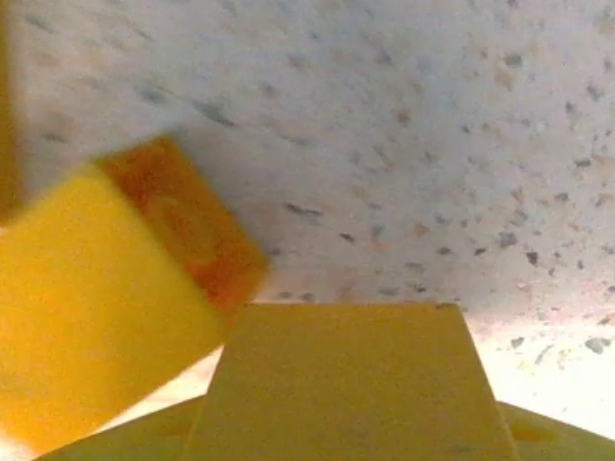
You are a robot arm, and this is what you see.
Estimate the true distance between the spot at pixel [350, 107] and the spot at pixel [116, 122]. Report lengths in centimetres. Straight line: 4.3 centimetres.
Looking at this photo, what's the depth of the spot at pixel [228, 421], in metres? The depth is 0.065 metres.
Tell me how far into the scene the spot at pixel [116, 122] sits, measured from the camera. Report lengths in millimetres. 119 millimetres, roughly.
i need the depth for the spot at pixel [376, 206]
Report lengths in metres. I'd estimate 0.117 metres.
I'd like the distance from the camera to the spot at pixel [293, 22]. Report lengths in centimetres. About 11.0 centimetres.
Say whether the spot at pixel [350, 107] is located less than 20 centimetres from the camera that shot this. Yes
